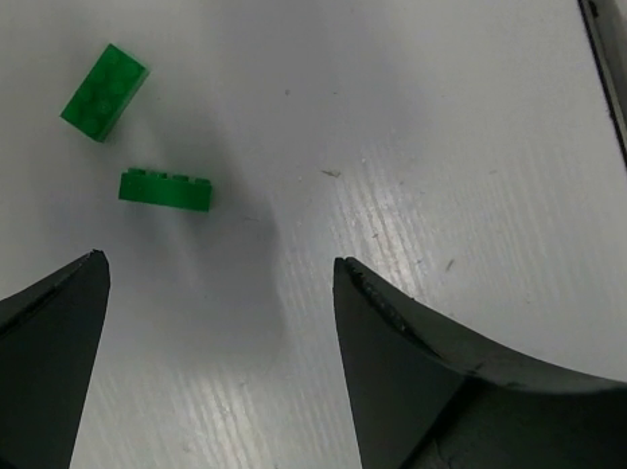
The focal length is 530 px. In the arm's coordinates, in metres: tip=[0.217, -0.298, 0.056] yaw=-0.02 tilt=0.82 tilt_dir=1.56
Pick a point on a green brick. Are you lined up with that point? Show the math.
Green brick: at (117, 74)
Going straight down, the gripper lands at: (225, 243)
Error right in the image ≈ -0.039 m
Error up in the image ≈ 0.061 m
Image right, in the arm's axes = (cos(yaw), sin(yaw)) = (cos(-0.02), sin(-0.02)) = (1.000, -0.020)
Image up, in the arm's axes = (-sin(yaw), cos(yaw)) = (0.020, 1.000)
Move = error right × image right + error up × image up = -0.039 × (1.000, -0.020) + 0.061 × (0.020, 1.000) = (-0.038, 0.062) m
New position = tip + move = (0.217, -0.298) + (-0.038, 0.062) = (0.179, -0.236) m
Distance to move = √((-0.038)² + 0.062²) = 0.073 m
Lined up (within 0.02 m)? 0.073 ≥ 0.02, so no
